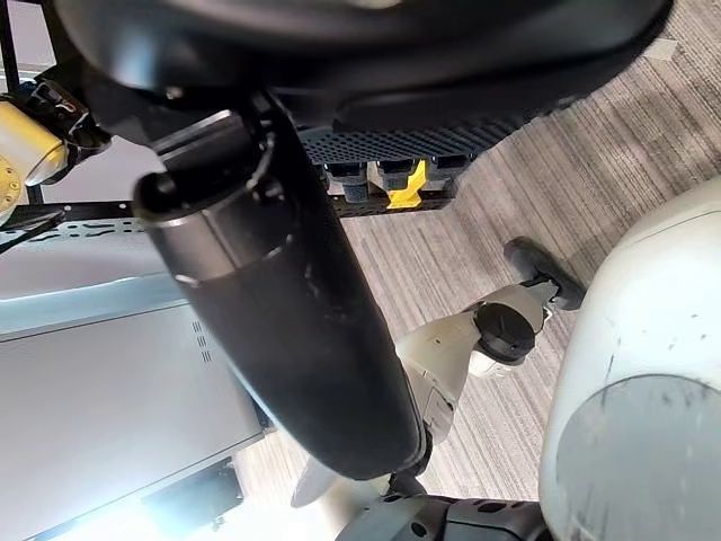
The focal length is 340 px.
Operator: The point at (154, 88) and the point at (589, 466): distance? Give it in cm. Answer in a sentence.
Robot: The point at (154, 88) and the point at (589, 466) sit about 16.3cm from each other.
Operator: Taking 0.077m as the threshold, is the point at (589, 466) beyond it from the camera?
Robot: Yes
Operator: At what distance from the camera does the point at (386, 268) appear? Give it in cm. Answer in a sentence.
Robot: From where the picture was taken, the point at (386, 268) is about 108.3cm away.
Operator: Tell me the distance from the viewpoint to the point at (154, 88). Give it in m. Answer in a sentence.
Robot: Along the camera's viewing axis, the point at (154, 88) is 0.056m out.
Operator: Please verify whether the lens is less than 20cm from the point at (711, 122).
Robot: No
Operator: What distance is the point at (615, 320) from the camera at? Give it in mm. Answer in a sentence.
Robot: The camera sees the point at (615, 320) at a depth of 122mm.
